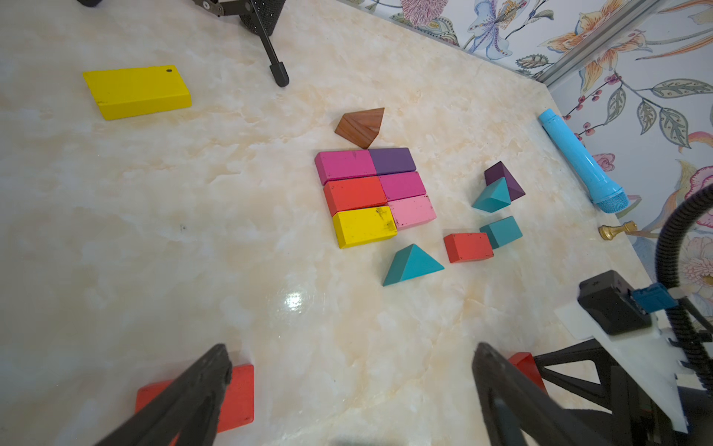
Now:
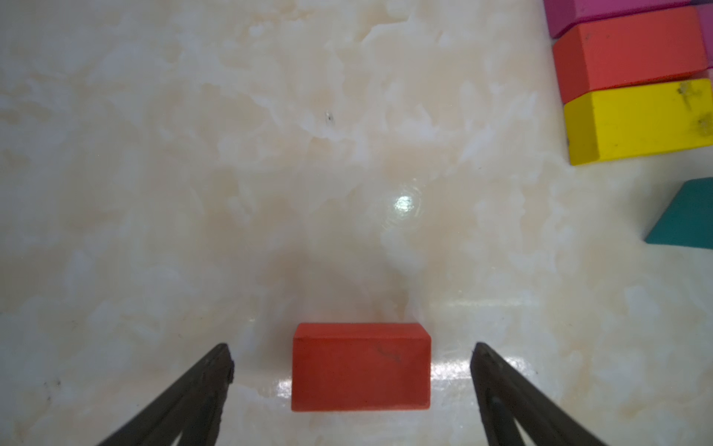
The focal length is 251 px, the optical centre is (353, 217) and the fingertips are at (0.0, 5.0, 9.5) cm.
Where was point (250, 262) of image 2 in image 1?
[101, 339]
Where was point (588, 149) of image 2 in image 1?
[342, 239]
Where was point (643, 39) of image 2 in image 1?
[357, 189]
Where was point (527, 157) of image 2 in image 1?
[315, 245]
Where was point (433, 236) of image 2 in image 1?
[259, 299]
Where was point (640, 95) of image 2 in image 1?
[360, 213]
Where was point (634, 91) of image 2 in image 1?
[357, 211]
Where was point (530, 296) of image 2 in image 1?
[325, 329]
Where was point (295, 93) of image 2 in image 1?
[157, 213]
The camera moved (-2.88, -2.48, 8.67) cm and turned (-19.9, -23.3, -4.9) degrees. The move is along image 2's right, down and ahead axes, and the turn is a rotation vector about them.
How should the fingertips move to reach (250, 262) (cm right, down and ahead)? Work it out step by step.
Same point in image 1: (101, 339)
Lens distortion: small, but non-square pixels can throw off triangulation
Depth by eye ≈ 11.8 cm
Right of the camera = (x - centre x) * depth / focal length = (250 - 353) * 11.8 / 251 = -4.8 cm
Down from the camera = (y - centre y) * depth / focal length = (262 - 217) * 11.8 / 251 = 2.1 cm
From the fingertips = (right, down, depth) - fingertips = (-4.8, 2.1, 11.8) - (0.0, 5.0, 9.5) = (-4.8, -2.9, 2.3) cm
Would the fingertips close on that exact spot? no
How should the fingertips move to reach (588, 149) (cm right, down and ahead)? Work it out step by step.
Same point in image 1: (342, 239)
Lens distortion: small
Corrected for the turn = (342, 239) rotated by (19.9, 23.3, 4.9) degrees = (453, 151)
Parallax in x = 453 - 588 = -135 px
Pixels from centre = 453 - 353 = 100 px
Depth = (focal length * move right - pixels from centre * move ahead) / parallax = (251 * (-2.88) - 100 * 8.67) / (-135) = (-722.88 - 867) / (-135) = -1589.88 / (-135) = 11.8 cm
Right of the camera ≈ 11.1 cm
Down from the camera ≈ -3.0 cm
From the fingertips = (right, down, depth) - fingertips = (11.1, -3.0, 11.8) - (0.0, 5.0, 9.5) = (11.1, -8.0, 2.3) cm
Would the fingertips close on that exact spot? no
